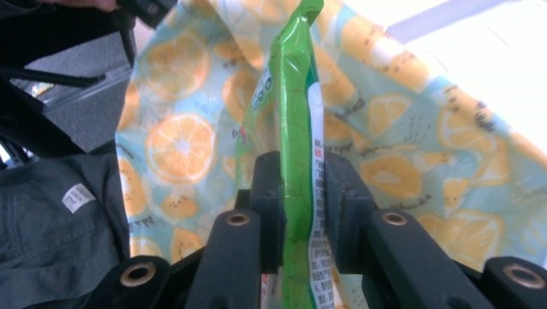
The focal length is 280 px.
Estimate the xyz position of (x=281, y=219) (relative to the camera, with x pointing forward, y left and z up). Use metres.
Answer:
(0.080, -0.003, -0.019)

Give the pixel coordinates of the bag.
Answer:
(181, 142)

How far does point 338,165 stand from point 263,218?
3.1cm

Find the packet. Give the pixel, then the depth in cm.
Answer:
(293, 97), 8.6 cm

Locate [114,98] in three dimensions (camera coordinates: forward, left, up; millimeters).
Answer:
(1309, 745, 263)

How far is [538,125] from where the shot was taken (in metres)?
0.238

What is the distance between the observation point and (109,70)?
135.6 cm

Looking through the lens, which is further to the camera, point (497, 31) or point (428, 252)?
point (497, 31)

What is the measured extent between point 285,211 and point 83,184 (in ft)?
1.199

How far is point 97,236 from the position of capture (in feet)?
1.029

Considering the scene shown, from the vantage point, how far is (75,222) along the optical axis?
1.032 ft

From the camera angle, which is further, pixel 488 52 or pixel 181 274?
pixel 488 52

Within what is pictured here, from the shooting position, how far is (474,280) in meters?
0.061

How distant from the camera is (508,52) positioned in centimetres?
27.1

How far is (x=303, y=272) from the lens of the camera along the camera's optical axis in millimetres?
84

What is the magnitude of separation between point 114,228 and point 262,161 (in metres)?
0.324

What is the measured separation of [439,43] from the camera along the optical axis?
292mm

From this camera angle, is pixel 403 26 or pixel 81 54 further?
pixel 81 54

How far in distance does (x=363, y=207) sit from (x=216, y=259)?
0.040m
